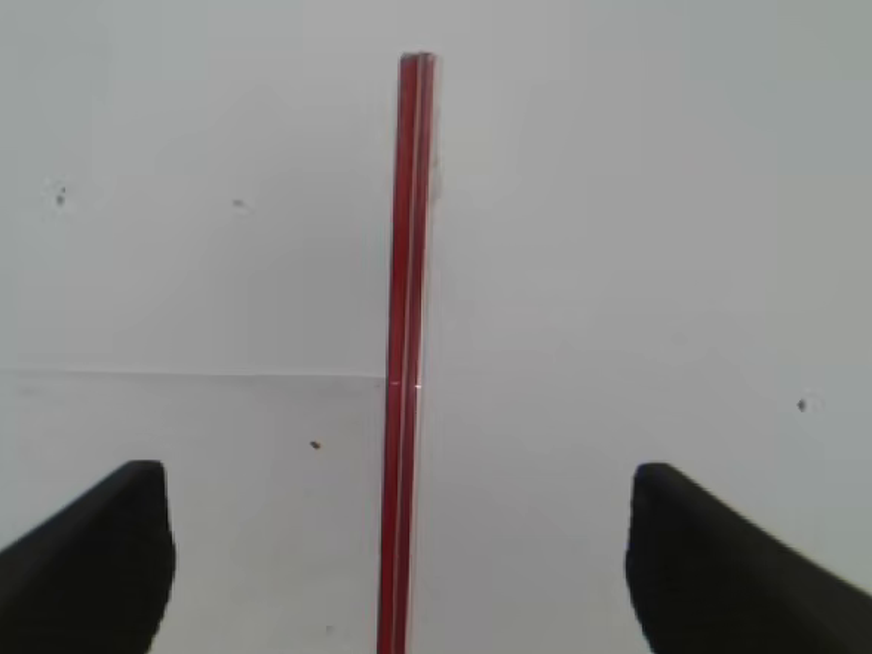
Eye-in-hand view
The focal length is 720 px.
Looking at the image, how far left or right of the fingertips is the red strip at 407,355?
right: 0.3 cm
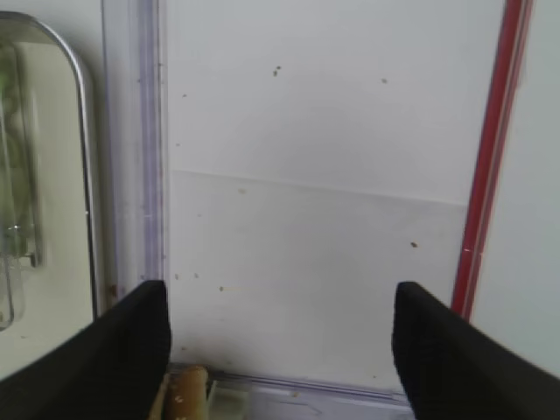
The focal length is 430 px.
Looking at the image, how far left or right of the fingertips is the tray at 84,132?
left: 9.8 cm
